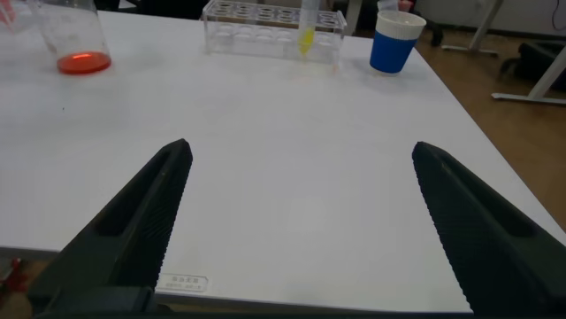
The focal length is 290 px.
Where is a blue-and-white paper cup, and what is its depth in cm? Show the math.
Pixel: (400, 26)
Endpoints: (374, 38), (413, 45)
Size in the image = √((413 − 374)² + (45 − 38)²) = 40 px
Real size ≈ 6.4 cm
Depth = focal length × real size ÷ size in the image = 290 × 6.4 ÷ 40 = 46.4 cm
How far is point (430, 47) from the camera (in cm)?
273.0
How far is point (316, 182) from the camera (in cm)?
30.8
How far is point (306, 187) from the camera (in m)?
0.30
